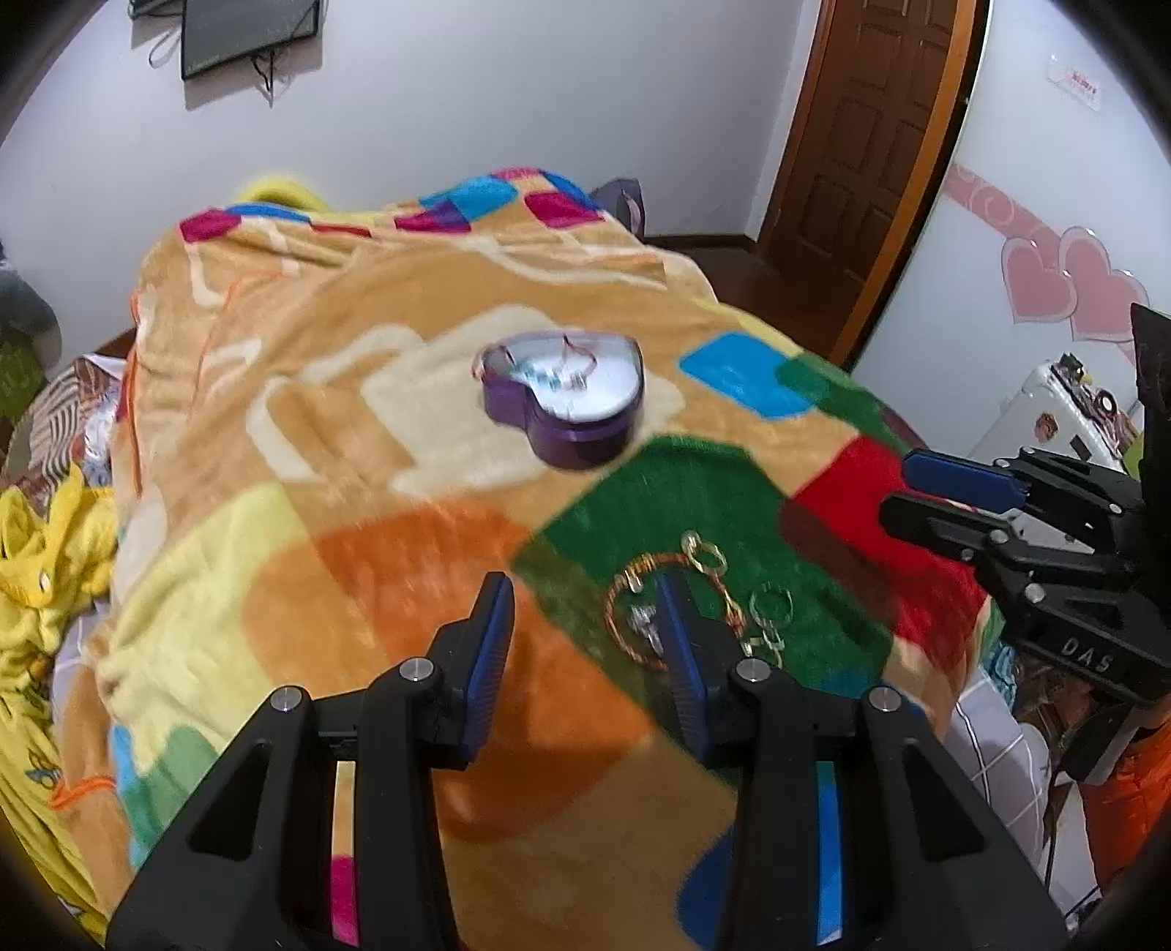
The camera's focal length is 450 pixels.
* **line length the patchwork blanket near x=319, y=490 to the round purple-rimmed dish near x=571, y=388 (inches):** 6
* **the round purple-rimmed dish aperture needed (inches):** 4
